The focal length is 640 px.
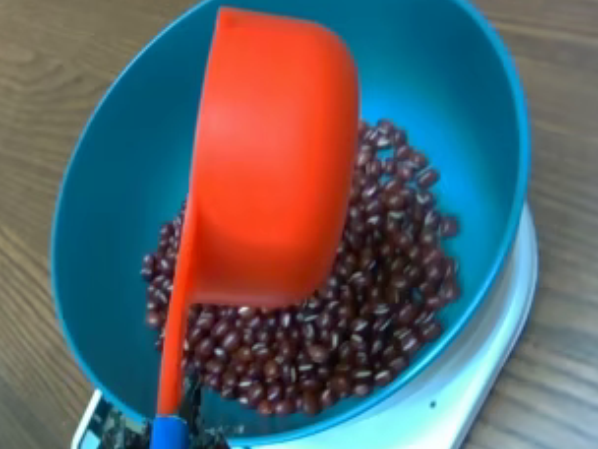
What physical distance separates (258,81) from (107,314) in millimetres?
141

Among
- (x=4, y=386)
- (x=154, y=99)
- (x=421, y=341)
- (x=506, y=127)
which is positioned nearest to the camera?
(x=506, y=127)

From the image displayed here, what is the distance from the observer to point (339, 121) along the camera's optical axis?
0.136 metres

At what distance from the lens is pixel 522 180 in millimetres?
169

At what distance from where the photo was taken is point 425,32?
224mm

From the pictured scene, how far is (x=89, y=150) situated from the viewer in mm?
252

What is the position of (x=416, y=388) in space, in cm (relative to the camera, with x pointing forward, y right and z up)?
(23.3, 4.0, -5.7)

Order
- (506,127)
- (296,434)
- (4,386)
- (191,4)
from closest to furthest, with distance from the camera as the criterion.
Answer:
1. (296,434)
2. (506,127)
3. (4,386)
4. (191,4)

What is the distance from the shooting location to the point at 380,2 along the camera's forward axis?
0.230 m

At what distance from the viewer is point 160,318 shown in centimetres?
25.1

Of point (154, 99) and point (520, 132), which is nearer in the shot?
point (520, 132)

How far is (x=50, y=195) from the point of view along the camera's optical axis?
0.404 metres

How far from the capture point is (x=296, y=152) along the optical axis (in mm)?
128

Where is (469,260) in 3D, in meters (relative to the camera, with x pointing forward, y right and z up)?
(0.230, 0.056, -0.012)

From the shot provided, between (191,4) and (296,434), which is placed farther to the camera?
(191,4)

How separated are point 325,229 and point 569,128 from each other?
0.616 feet

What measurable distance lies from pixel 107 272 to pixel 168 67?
8.8 cm

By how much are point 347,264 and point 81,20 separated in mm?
340

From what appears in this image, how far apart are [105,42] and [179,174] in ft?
0.683

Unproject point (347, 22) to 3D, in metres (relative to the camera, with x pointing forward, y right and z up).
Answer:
(0.247, 0.017, 0.076)

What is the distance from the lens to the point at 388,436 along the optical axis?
0.239m

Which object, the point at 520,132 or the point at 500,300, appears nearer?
the point at 520,132

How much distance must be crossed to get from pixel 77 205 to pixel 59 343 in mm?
137
